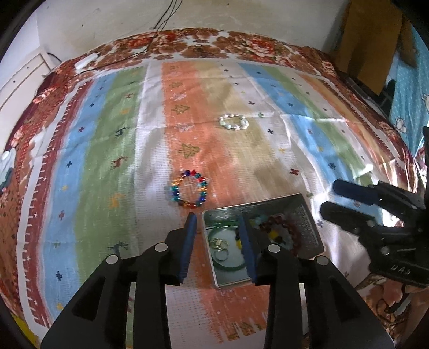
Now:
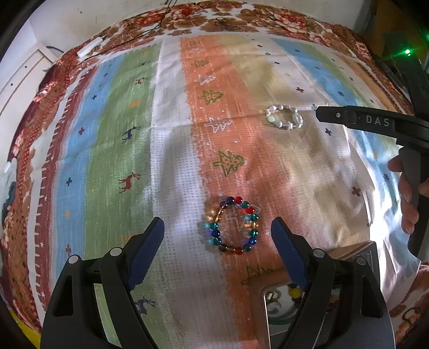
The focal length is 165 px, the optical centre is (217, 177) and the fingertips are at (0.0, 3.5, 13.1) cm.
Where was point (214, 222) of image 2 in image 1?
[175, 186]
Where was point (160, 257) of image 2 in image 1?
[135, 208]
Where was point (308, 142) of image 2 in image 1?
[251, 138]
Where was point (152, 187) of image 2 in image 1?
[135, 165]
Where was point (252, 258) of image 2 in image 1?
[203, 212]
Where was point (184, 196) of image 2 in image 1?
[156, 169]
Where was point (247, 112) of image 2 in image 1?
[206, 119]
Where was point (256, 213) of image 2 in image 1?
[206, 182]
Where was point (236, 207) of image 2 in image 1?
[191, 178]
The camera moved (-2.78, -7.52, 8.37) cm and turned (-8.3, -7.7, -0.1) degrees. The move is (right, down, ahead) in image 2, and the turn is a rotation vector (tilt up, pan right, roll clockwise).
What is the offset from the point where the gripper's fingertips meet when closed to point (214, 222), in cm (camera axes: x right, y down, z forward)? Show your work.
Same point in image 1: (175, 186)
Lens distortion: small
Corrected for the turn = (175, 186) rotated by (8.3, 7.7, 0.1) degrees = (198, 162)
Shift in y = 162 − 222 = -60 px
Pixels from centre = 162 − 177 = -15 px
Depth = (focal length × move down − pixels from centre × move ahead) / shift = (165 × (-7.52) − (-15) × 8.37) / (-60) = (-1240.8 − (-125.55)) / (-60) = -1115.25 / (-60) = 18.6 cm
Right of the camera ≈ -0.3 cm
Down from the camera ≈ 5.2 cm
Offset = (right, down, depth) − fingertips = (-0.3, 5.2, 18.6) − (0.0, 3.5, 13.1) = (-0.3, 1.7, 5.5) cm
Between the fingers? no
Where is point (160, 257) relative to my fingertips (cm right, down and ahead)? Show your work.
Same point in image 1: (135, 208)
Lens distortion: too large to triangulate
Depth by eye ≈ 16.3 cm
Right of the camera ≈ -6.4 cm
Down from the camera ≈ 9.0 cm
Offset = (right, down, depth) − fingertips = (-6.4, 9.0, 16.3) − (0.0, 3.5, 13.1) = (-6.4, 5.5, 3.2) cm
Between the fingers? no
